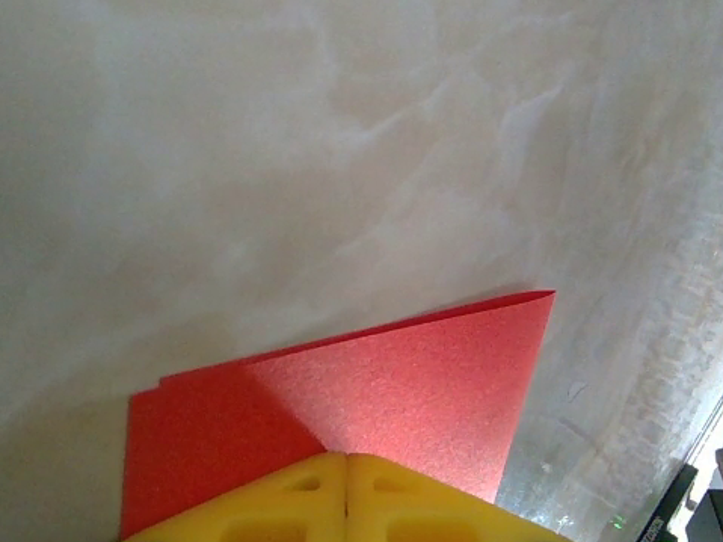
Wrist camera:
(1) which one is more distant the sheet at (411, 384) or the spot at (340, 284)
[1] the sheet at (411, 384)
[2] the spot at (340, 284)
Solution: 1
(2) please estimate depth for the spot at (699, 194)
[1] 13 in
[2] 6 in
[3] 9 in
[4] 19 in
Solution: 3
(3) Please tell me whether the spot at (228, 429) or the spot at (642, 453) is farther from the camera.
[1] the spot at (228, 429)
[2] the spot at (642, 453)
Solution: 2
(4) Need depth of the spot at (343, 160) from the camera.
[1] 3 in
[2] 6 in
Solution: 1
(5) In three-dimensional space, how far apart are the sheet at (411, 384) and the spot at (610, 159)?
[1] 3 in
[2] 6 in
Solution: 1
(6) What is the distance between the spot at (340, 284) and the spot at (699, 194), measured point to point?
[1] 8 in
[2] 4 in
Solution: 1
(7) Can you tell me whether the spot at (610, 159) or the spot at (384, 421) is closer to the camera?
[1] the spot at (384, 421)
[2] the spot at (610, 159)
Solution: 1
